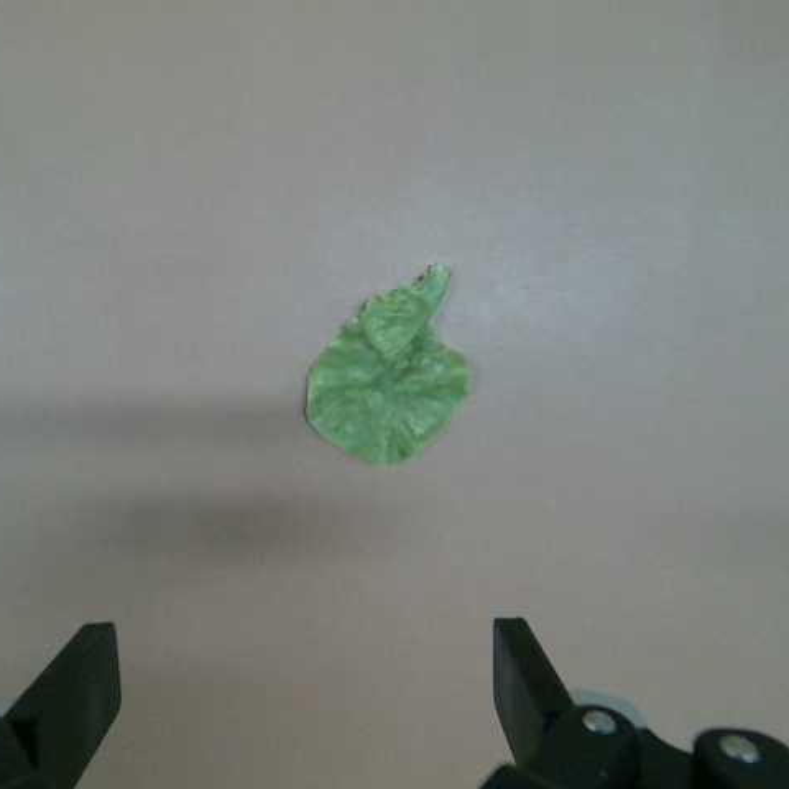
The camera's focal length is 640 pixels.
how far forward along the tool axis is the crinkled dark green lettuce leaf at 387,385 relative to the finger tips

I'd say 0.294 m.

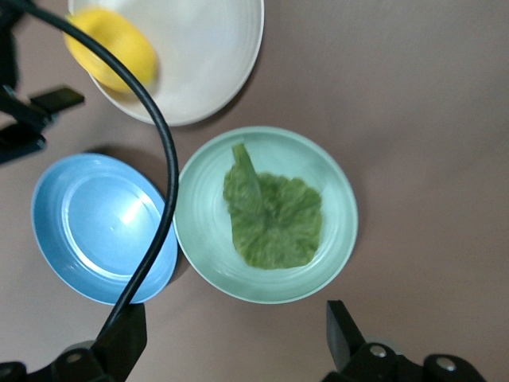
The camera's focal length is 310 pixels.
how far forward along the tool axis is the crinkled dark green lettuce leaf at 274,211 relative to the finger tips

I'd say 0.165 m.

